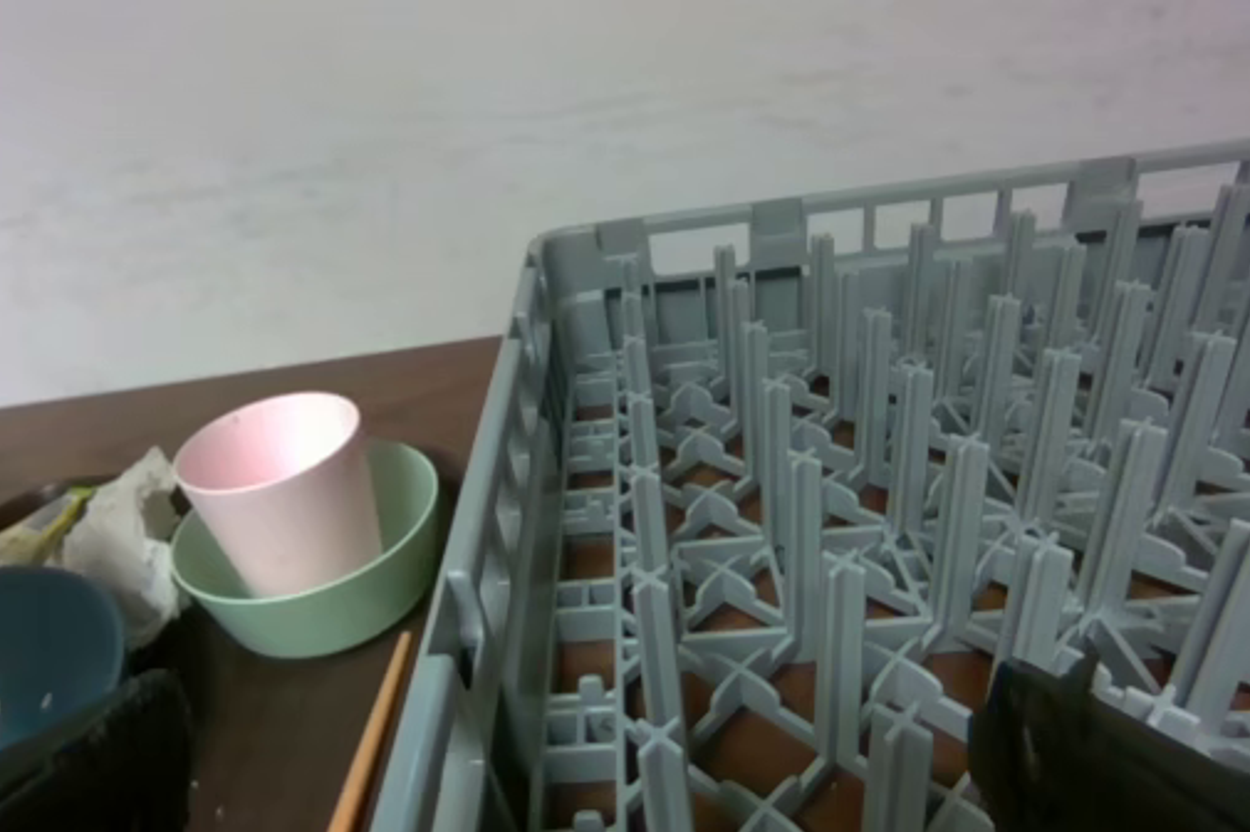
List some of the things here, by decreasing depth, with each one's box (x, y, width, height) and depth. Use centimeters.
- crumpled white paper: [54, 448, 132, 201], 36.0 cm
- light green bowl: [173, 441, 265, 218], 32.1 cm
- pink cup: [176, 394, 205, 203], 29.8 cm

